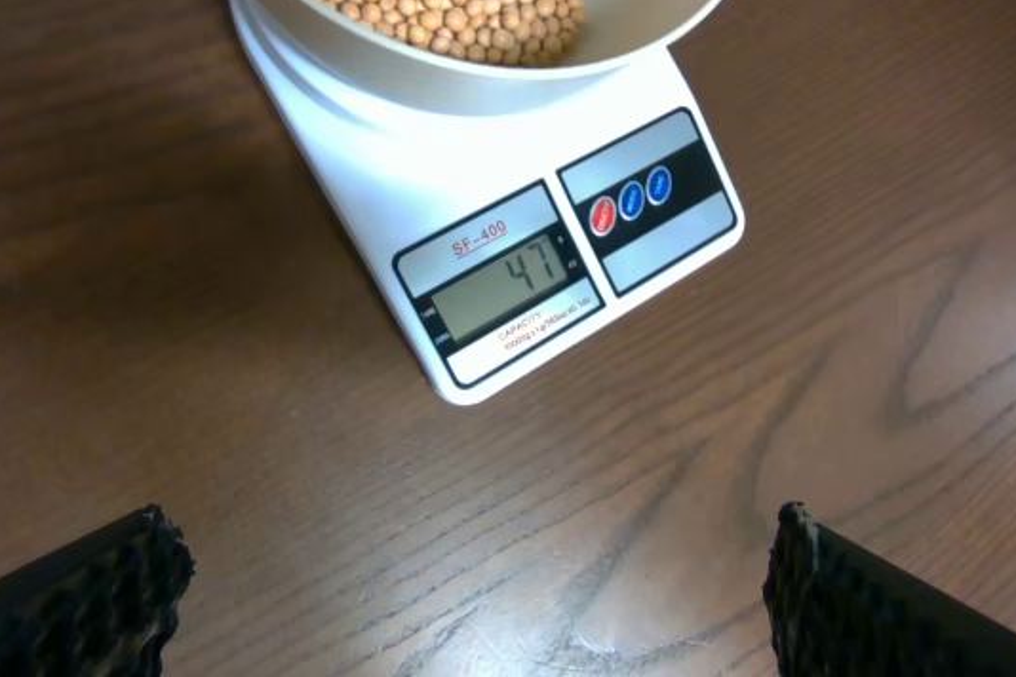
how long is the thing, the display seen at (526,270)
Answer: Best guess, 2 in.
